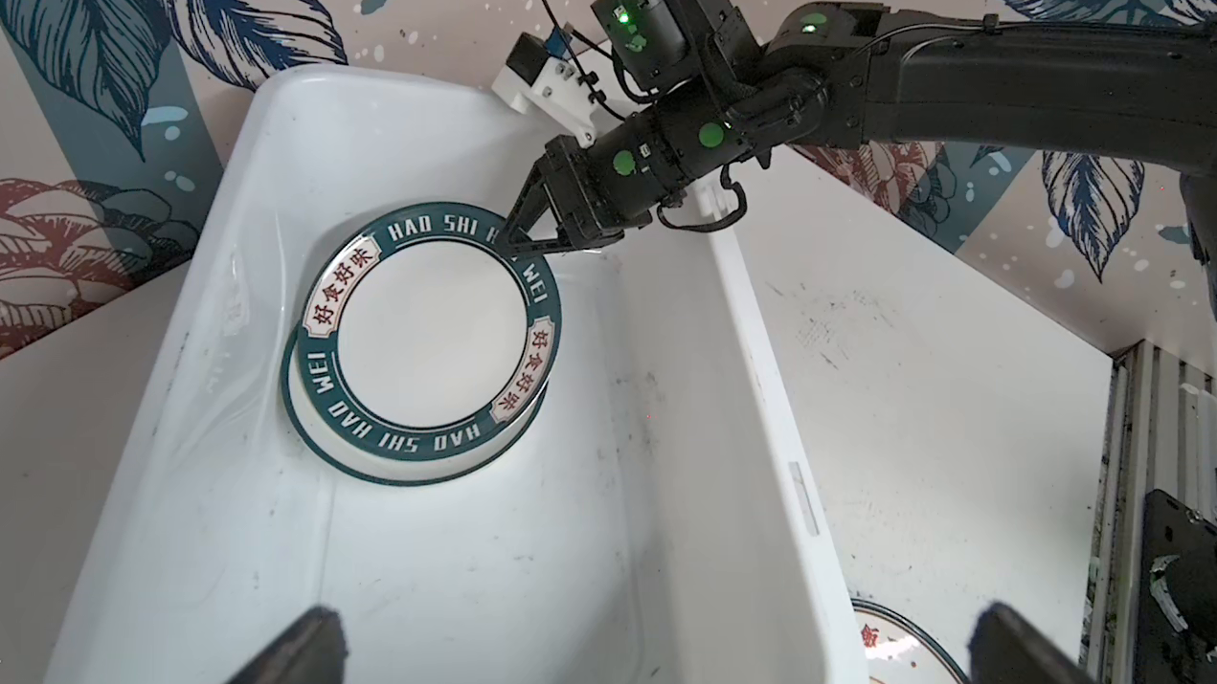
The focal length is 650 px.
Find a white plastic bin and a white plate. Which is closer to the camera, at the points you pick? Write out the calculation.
White plastic bin: at (604, 647), depth ≈ 40.4 cm
White plate: at (419, 356), depth ≈ 46.5 cm
Comparison: 40.4 < 46.5
Answer: white plastic bin
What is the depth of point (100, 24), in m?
0.393
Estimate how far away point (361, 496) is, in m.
0.420
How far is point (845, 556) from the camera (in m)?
0.486
